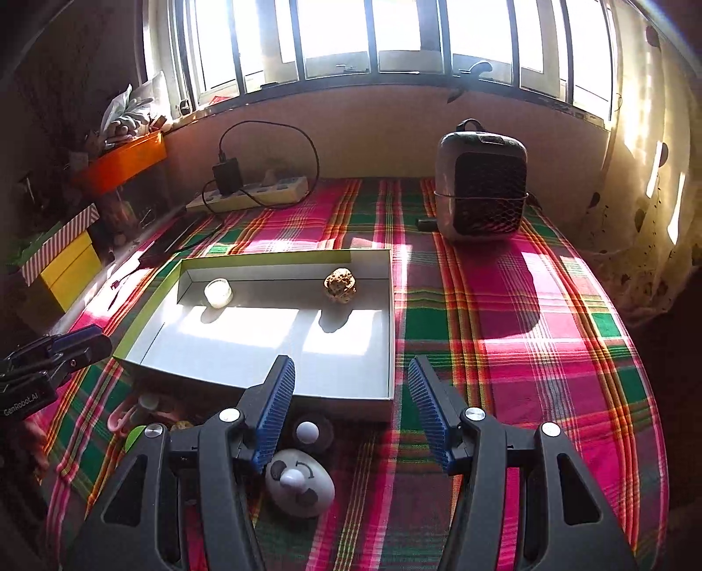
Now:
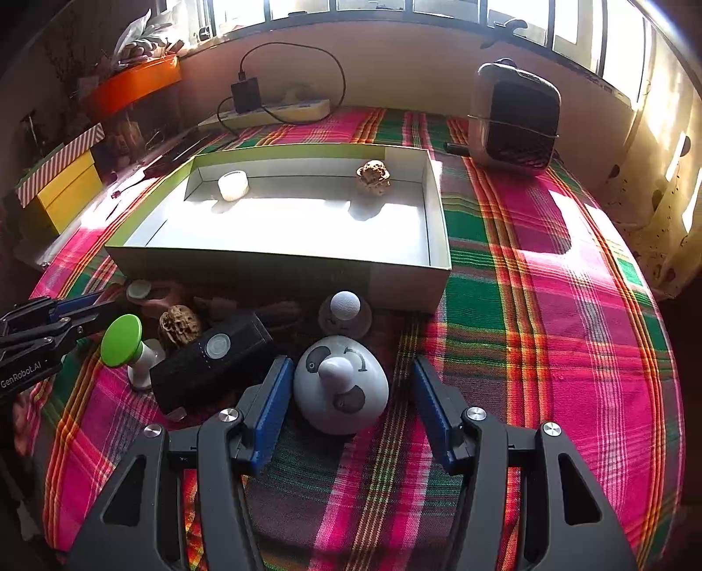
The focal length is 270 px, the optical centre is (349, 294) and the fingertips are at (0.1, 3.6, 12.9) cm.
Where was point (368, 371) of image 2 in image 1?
[317, 478]
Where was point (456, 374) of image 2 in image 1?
[406, 472]
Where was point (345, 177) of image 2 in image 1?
[319, 280]
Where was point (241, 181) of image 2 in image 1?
[224, 290]
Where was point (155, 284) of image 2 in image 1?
[161, 398]
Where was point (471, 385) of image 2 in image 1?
[420, 481]
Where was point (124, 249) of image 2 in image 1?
[129, 363]
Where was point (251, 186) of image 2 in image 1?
[235, 292]
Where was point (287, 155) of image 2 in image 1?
[264, 261]
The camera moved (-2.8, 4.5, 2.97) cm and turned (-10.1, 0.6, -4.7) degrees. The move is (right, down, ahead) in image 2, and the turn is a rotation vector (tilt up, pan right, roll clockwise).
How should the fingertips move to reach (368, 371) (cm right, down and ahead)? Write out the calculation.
Match in image 1: (317, 478)
Lens distortion: too large to triangulate
Depth by eye ≈ 10.3 cm
Right of the camera = (x - centre x) × depth / focal length = (368 - 349) × 10.3 / 270 = 0.7 cm
Down from the camera = (y - centre y) × depth / focal length = (371 - 294) × 10.3 / 270 = 2.9 cm
From the fingertips = (right, down, depth) - fingertips = (0.7, 2.9, 10.3) - (0.1, 3.6, 12.9) = (0.6, -0.7, -2.6) cm
Between the fingers? maybe
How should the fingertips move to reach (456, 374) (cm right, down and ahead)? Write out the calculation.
Match in image 1: (406, 472)
Lens distortion: significant, but it mostly cancels in the depth
Without the rotation = (406, 472) rotated by (10.1, -0.6, 4.7) degrees = (386, 413)
Shift in x = 386 - 456 = -70 px
Pixels from centre = 386 - 349 = 37 px
Depth = (focal length × move right - pixels from centre × move ahead) / shift = (270 × (-2.8) - 37 × 2.97) / (-70) = (-756 - 109.89) / (-70) = -865.89 / (-70) = 12.4 cm
Right of the camera ≈ 5.4 cm
Down from the camera ≈ 4.0 cm
From the fingertips = (right, down, depth) - fingertips = (5.4, 4.0, 12.4) - (0.1, 3.6, 12.9) = (5.3, 0.4, -0.5) cm
Between the fingers? no
